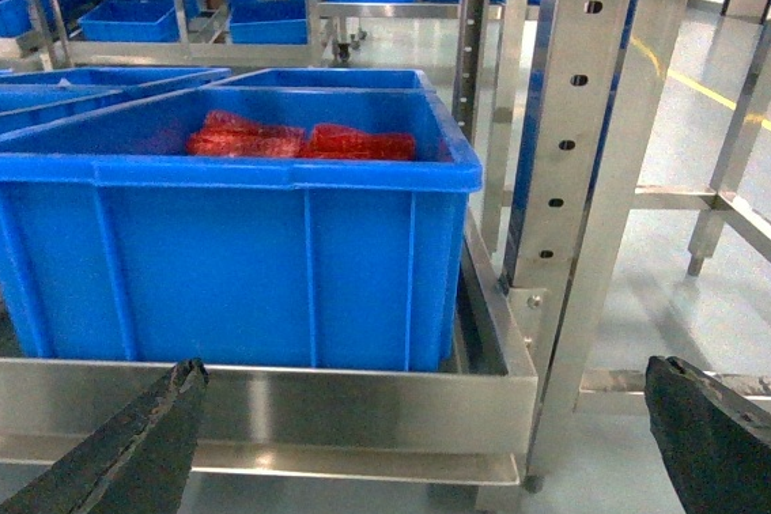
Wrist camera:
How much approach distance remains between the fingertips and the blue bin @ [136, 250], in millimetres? 236 millimetres more.
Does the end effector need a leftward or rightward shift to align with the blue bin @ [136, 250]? Should be left.
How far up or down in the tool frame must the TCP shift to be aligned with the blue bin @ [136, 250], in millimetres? Move the gripper 106 millimetres down.
